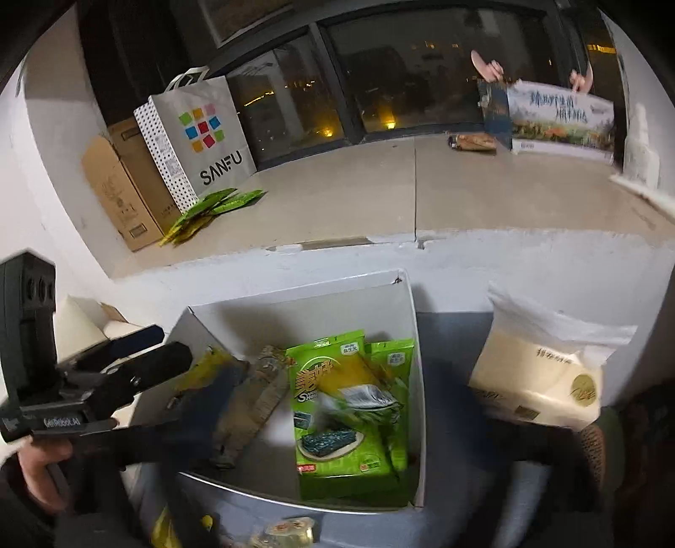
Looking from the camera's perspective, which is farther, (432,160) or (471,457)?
(432,160)

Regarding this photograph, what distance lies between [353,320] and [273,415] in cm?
15.3

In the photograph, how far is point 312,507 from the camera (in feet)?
0.366

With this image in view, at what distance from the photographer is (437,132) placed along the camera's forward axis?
1.893ft

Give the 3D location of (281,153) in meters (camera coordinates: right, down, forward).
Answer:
(-0.178, -0.478, 0.796)

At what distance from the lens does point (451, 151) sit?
44.1cm

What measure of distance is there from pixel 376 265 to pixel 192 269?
0.326 metres

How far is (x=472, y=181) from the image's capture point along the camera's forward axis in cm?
31.9

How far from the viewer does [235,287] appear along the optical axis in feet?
1.359

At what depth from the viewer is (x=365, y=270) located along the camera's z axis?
1.024 ft

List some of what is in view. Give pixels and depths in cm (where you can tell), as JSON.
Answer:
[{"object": "cardboard box", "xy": [118, 190]}, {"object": "tissue pack", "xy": [544, 371], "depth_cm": 15.1}, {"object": "paper bag", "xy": [198, 135], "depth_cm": 58.3}]

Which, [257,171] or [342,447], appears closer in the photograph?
[342,447]

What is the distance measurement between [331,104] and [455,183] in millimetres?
532

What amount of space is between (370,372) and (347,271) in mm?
149

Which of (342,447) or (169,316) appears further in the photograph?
(169,316)

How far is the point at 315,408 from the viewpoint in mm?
197

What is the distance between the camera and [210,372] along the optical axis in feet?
0.877

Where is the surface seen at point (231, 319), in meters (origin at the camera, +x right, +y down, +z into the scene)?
(-0.129, 0.035, 0.311)
